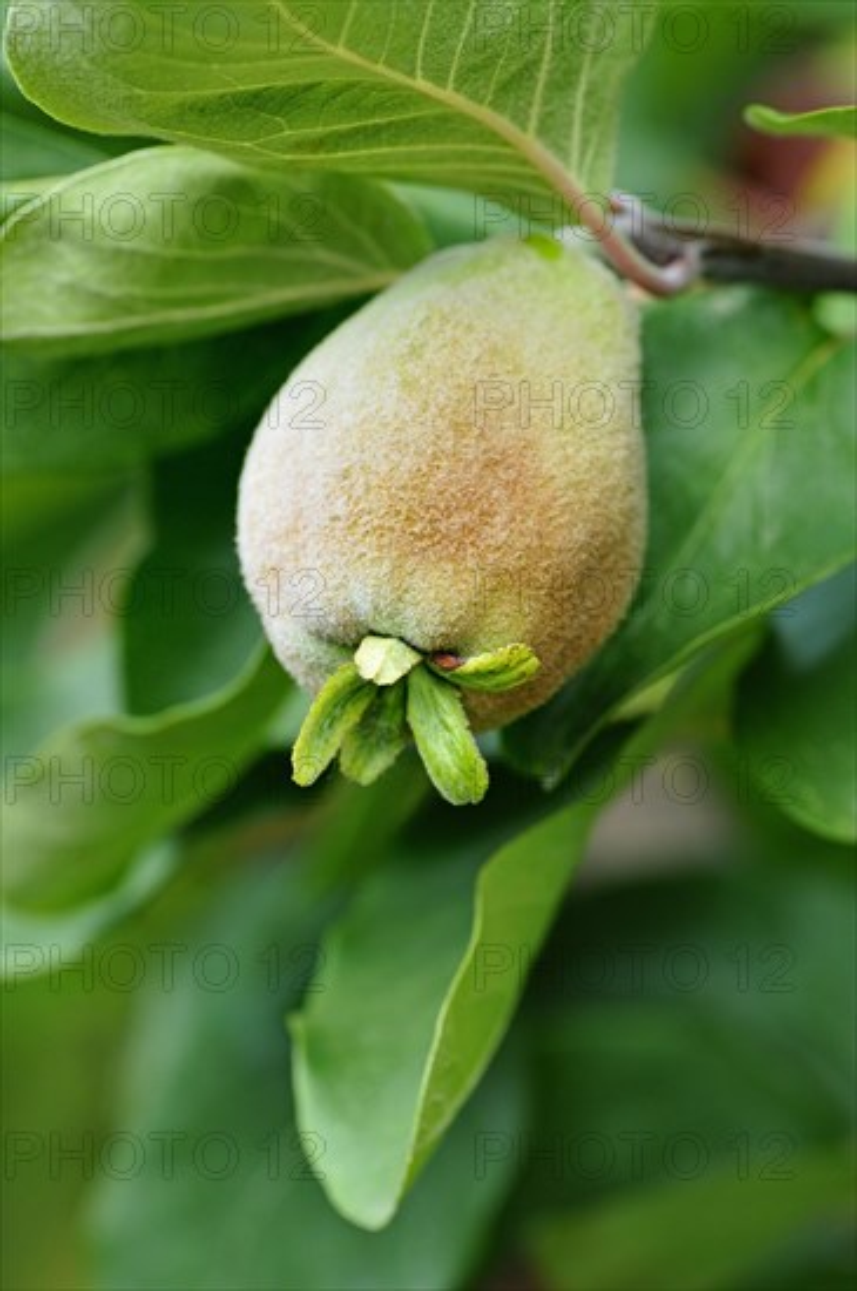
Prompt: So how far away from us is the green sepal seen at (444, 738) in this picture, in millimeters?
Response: 252 mm.

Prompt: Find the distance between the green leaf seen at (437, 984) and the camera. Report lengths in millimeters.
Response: 321 mm.

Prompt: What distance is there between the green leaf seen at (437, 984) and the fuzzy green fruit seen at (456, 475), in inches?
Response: 3.4 in.

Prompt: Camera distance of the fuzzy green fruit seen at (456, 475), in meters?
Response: 0.254 m.

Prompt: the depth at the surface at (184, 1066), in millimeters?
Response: 402 mm.

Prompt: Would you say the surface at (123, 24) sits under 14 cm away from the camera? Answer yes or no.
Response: No.

